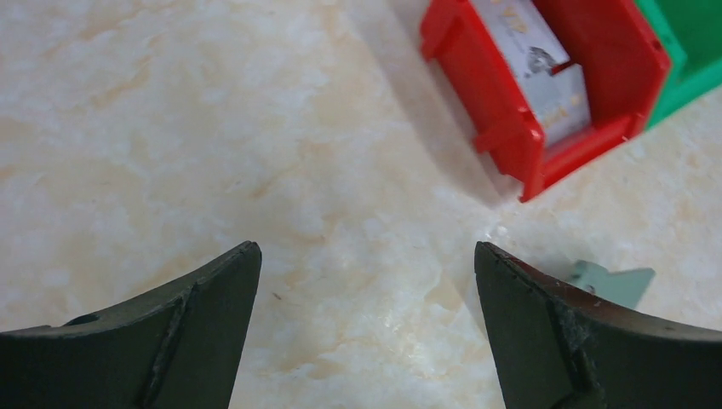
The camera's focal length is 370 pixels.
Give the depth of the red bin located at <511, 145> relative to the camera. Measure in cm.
26.6 cm.

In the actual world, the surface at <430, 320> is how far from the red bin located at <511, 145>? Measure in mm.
Estimated: 147 mm.

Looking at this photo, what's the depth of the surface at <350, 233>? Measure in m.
0.290 m or so.

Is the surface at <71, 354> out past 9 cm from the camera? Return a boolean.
False

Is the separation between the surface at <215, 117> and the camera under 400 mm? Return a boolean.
True

